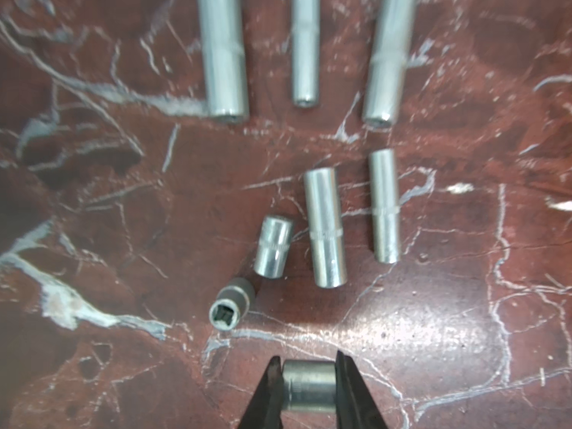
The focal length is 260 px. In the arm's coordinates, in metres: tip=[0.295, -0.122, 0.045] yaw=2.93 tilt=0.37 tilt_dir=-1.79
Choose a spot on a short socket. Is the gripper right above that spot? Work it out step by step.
Short socket: pixel (309, 387)
Going straight down, the gripper lands at: (310, 365)
Offset right in the picture ≈ 0.000 m
Offset up in the picture ≈ -0.002 m
Picture right, in the arm's axes = (cos(yaw), sin(yaw)) = (cos(2.93), sin(2.93)) = (-0.978, 0.210)
Picture up, in the arm's axes = (-sin(yaw), cos(yaw)) = (-0.210, -0.978)
Move = offset right · picture right + offset up · picture up = 0.000 · (-0.978, 0.210) + (-0.002) · (-0.210, -0.978) = (0.000, 0.002) m
New position = tip + move = (0.295, -0.122) + (0.000, 0.002) = (0.295, -0.120) m
Length of the move = √(0.000² + 0.002²) = 0.002 m
Lined up (within 0.02 m)? 0.002 < 0.02, so yes
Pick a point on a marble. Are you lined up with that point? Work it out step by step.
Marble: pixel (498, 310)
Going straight down, the gripper lands at: (310, 365)
Offset right in the picture ≈ 0.092 m
Offset up in the picture ≈ 0.006 m
Picture right, in the arm's axes = (cos(yaw), sin(yaw)) = (cos(2.93), sin(2.93)) = (-0.978, 0.210)
Picture up, in the arm's axes = (-sin(yaw), cos(yaw)) = (-0.210, -0.978)
Move = offset right · picture right + offset up · picture up = 0.092 · (-0.978, 0.210) + 0.006 · (-0.210, -0.978) = (-0.091, 0.013) m
New position = tip + move = (0.295, -0.122) + (-0.091, 0.013) = (0.204, -0.109) m
Length of the move = √((-0.091)² + 0.013²) = 0.092 m
Lined up (within 0.02 m)? 0.092 ≥ 0.02, so no
